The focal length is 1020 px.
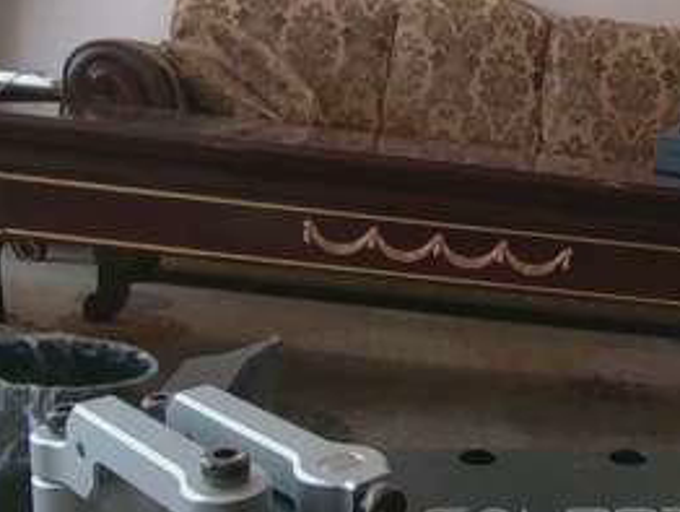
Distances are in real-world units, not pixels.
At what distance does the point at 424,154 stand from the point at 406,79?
5.813 feet

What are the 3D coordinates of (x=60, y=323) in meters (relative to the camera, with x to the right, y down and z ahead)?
(-0.627, 0.146, 2.461)

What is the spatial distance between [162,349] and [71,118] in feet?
2.38

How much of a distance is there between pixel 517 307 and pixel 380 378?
736 millimetres

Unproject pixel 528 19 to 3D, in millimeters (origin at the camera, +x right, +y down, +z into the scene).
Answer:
(651, -819, 3426)

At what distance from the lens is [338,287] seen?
2.81 metres

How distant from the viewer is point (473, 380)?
2286 millimetres

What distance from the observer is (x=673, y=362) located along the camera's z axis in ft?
8.50

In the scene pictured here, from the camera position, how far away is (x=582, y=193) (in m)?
1.66

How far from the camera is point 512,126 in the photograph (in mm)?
3391

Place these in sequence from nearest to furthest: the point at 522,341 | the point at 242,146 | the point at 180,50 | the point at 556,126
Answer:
the point at 242,146
the point at 522,341
the point at 180,50
the point at 556,126

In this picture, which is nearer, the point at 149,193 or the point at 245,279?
the point at 149,193

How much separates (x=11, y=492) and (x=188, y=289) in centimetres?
178.0

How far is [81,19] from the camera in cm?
381.0

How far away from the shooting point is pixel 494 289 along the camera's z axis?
1.72 meters

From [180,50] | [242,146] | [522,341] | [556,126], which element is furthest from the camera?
[556,126]

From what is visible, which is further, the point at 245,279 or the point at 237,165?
the point at 245,279

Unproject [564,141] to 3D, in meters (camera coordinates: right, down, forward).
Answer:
(0.754, -0.382, 3.345)

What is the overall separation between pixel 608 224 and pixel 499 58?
5.988 feet

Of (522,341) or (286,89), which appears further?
(286,89)

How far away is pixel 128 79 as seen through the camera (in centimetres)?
290.3

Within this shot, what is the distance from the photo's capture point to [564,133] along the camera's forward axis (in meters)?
3.35

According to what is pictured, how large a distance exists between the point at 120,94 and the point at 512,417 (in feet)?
4.85
